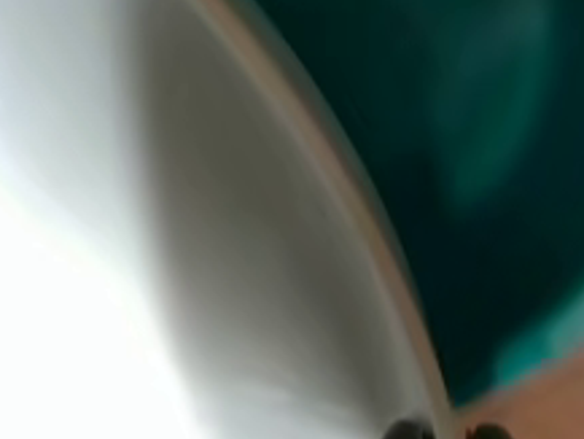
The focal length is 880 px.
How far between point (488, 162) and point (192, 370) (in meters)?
0.041

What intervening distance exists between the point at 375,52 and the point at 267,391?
41mm

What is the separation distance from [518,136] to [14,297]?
59 millimetres

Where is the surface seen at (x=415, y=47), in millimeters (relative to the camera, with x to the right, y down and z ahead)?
(13, -17, 87)

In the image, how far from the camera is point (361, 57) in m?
0.089

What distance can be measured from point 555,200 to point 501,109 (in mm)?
13

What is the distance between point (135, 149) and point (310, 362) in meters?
0.030

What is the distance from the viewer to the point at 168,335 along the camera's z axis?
103 millimetres

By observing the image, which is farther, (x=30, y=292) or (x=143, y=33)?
(x=30, y=292)

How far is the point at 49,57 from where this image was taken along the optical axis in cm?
8.7

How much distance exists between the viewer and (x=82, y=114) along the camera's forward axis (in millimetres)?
90

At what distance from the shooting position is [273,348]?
100 mm

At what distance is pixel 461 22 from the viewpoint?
84 mm

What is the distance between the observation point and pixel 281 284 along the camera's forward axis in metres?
0.095

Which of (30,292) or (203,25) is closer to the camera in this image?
(203,25)

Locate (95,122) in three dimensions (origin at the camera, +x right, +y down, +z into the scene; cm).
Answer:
(-1.9, -1.0, 9.0)

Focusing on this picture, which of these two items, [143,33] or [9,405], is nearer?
[143,33]

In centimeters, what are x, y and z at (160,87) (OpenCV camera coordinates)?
(-1.2, -1.3, 8.6)

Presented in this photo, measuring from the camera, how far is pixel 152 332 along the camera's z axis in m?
0.104

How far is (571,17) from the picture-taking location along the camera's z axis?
8.1 cm
